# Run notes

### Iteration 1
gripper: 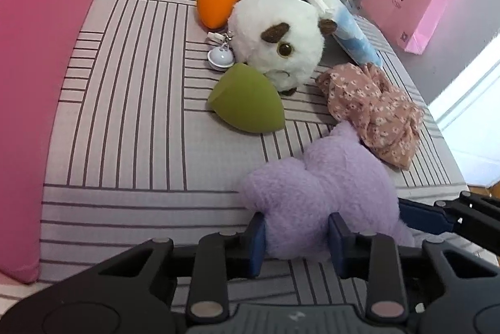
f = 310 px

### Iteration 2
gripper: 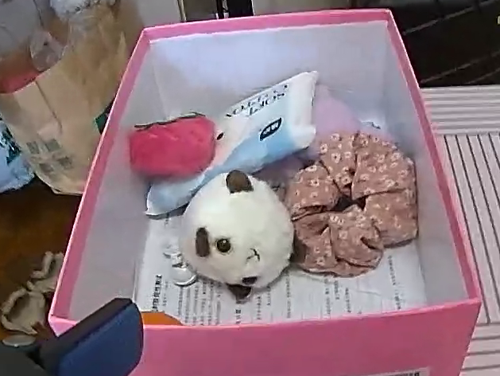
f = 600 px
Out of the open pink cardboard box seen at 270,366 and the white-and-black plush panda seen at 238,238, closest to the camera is the open pink cardboard box.
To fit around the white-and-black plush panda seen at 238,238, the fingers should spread 0.075 meters.
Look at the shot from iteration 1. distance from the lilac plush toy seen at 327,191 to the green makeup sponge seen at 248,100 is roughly 0.077 meters
